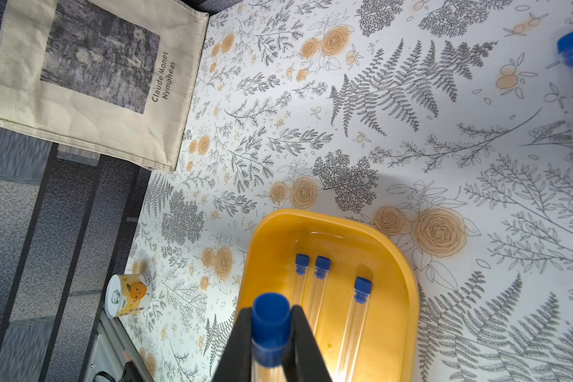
Input: For the small printed can at [130, 289] to have a smaller x coordinate than the blue cap at [269, 307], which way must the x-axis increase across the image: left or right?
A. left
B. right
Output: B. right
Input: After img = np.flipud(img), which side of the blue cap at [269, 307] is the small printed can at [130, 289] on, right or left?
A. right
B. left
Output: B. left
Input: A rangefinder aimed at the small printed can at [130, 289] accidentally measured the blue cap at [269, 307] instead. Is the resulting reading for the small printed can at [130, 289] too low or too high?
A. too high
B. too low
Output: B. too low
